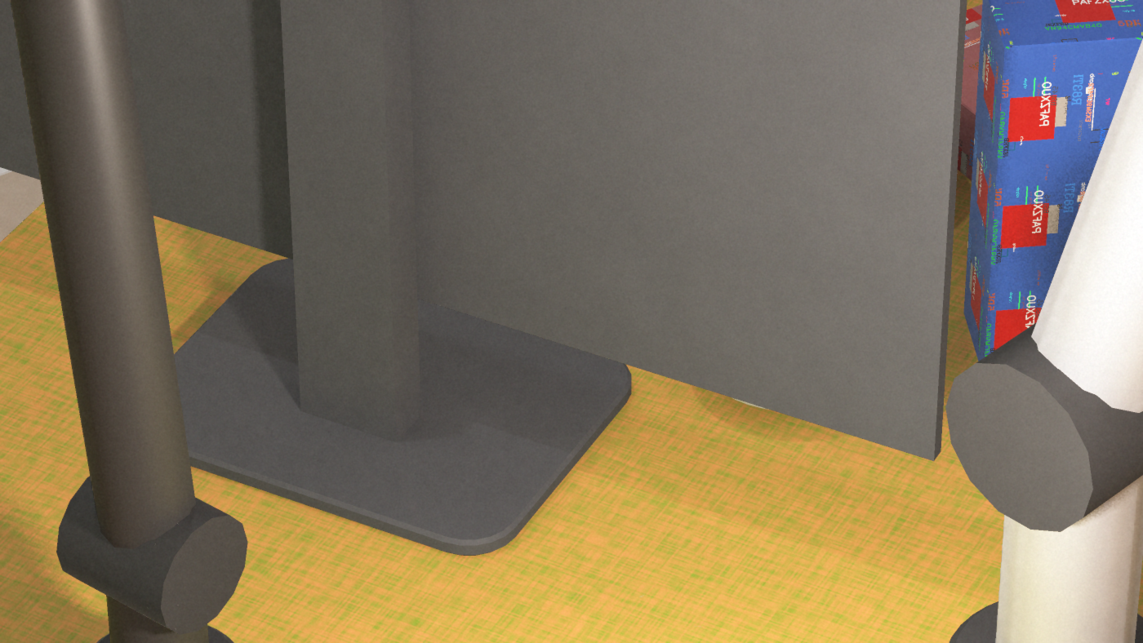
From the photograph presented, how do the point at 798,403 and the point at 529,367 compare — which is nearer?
the point at 798,403

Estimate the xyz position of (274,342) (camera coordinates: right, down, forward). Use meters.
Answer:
(-0.152, 0.011, 2.347)

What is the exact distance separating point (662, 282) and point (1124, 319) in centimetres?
30.6

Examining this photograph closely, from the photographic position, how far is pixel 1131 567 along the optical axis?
2049 mm

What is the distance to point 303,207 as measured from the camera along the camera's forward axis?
7.288 ft

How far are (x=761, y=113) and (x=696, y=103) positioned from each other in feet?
0.110

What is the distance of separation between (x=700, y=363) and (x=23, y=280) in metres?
0.412

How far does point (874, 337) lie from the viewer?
212.9 cm

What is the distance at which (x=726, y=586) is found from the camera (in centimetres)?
220.8

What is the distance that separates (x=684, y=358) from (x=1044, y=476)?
0.259 m

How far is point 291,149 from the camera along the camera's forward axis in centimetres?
220.3

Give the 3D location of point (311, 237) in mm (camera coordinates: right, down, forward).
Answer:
(-126, -41, 2230)

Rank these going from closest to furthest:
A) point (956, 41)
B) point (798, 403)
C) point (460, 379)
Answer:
point (956, 41)
point (798, 403)
point (460, 379)

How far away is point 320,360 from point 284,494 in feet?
0.229

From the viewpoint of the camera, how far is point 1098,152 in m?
2.258

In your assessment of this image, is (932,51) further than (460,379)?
No

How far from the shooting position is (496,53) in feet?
7.032

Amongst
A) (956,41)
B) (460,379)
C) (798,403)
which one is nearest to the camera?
(956,41)

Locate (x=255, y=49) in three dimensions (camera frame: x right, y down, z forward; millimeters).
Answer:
(-152, -131, 2216)

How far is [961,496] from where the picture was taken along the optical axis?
2.262 m

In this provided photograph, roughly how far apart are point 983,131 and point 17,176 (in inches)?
39.14

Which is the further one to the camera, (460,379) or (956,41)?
(460,379)

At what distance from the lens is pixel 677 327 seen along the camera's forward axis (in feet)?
7.168
